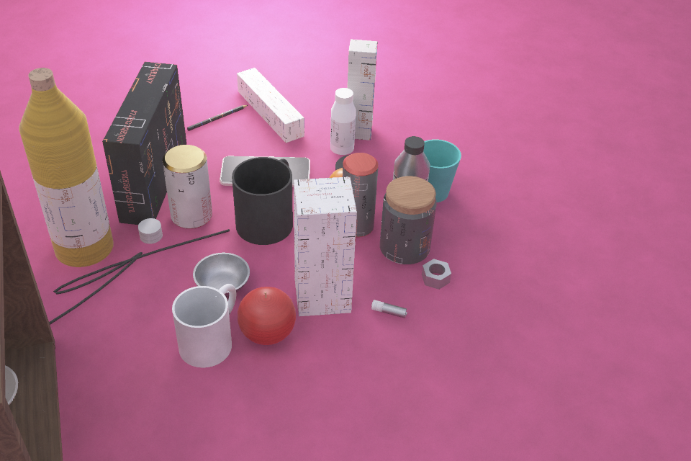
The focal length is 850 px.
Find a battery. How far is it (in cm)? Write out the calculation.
Pixel: (389, 309)
Opposite edges: (372, 304), (406, 313)
Size in pixels = sqrt((406 - 372)^2 + (313 - 304)^2) = 35 px
Real size: about 4.9 cm
Depth = focal length * real size / size in pixels = 850 * 4.9 / 35 = 119.0 cm
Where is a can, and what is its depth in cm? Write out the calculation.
Pixel: (188, 186)
Opposite edges: (183, 144), (191, 228)
Size in pixels = sqrt((191 - 183)^2 + (228 - 144)^2) = 84 px
Real size: about 13.2 cm
Depth = focal length * real size / size in pixels = 850 * 13.2 / 84 = 133.6 cm
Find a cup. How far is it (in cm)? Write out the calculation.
Pixel: (442, 158)
Opposite edges: (440, 140), (449, 193)
Size in pixels = sqrt((449 - 440)^2 + (193 - 140)^2) = 54 px
Real size: about 8.9 cm
Depth = focal length * real size / size in pixels = 850 * 8.9 / 54 = 140.1 cm
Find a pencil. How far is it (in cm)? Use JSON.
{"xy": [216, 117], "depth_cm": 154.4}
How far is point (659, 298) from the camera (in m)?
1.264
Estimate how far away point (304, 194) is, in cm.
110.8
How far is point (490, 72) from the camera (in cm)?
169.3
